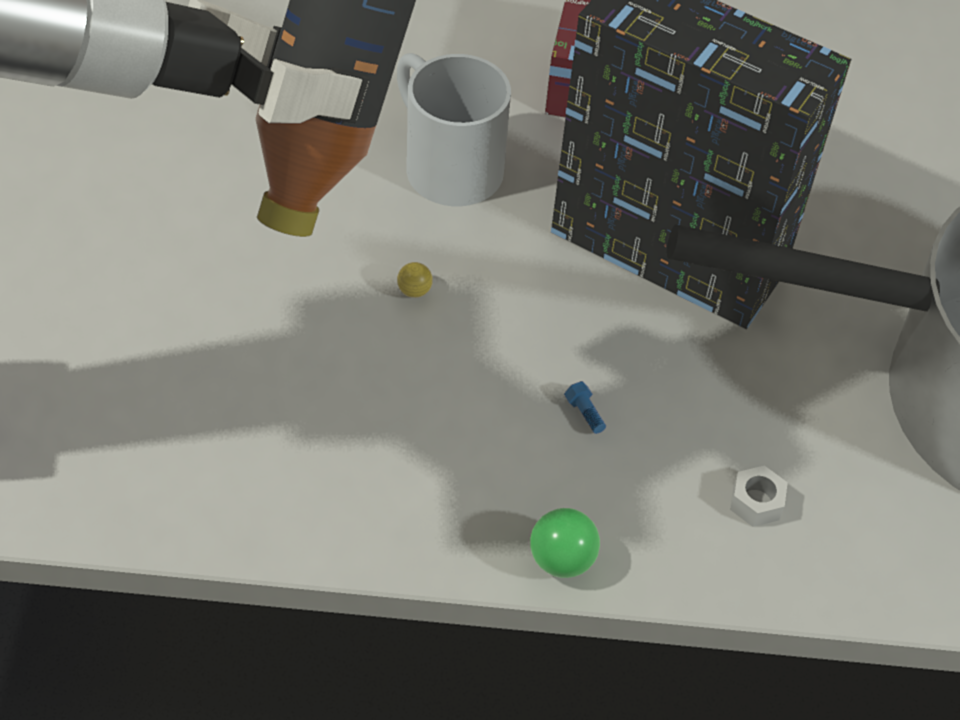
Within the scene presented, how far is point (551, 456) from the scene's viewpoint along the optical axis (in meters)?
1.058

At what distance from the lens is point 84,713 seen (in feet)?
5.749

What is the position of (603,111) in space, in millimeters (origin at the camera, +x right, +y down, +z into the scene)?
(81, -162, 1059)

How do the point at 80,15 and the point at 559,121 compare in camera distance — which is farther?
the point at 559,121

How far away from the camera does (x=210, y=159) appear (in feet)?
3.945

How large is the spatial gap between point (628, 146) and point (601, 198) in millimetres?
60

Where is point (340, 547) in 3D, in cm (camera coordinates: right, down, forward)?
(-8.7, 11.7, 100.9)

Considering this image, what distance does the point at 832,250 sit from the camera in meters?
1.179

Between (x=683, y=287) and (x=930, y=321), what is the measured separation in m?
0.186

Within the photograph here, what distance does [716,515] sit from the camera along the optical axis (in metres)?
1.037

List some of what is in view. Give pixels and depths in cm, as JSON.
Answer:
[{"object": "nut", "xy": [763, 484], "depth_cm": 104.4}, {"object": "mug", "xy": [453, 148], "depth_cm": 113.9}]

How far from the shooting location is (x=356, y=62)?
2.567 ft

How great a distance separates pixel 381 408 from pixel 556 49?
0.317 m

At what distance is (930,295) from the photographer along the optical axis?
3.317 ft

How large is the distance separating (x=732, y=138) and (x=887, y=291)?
135mm

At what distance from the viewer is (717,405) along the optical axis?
42.91 inches

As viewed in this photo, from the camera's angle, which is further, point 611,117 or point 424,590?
point 611,117

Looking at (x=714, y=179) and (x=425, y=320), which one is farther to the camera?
(x=425, y=320)
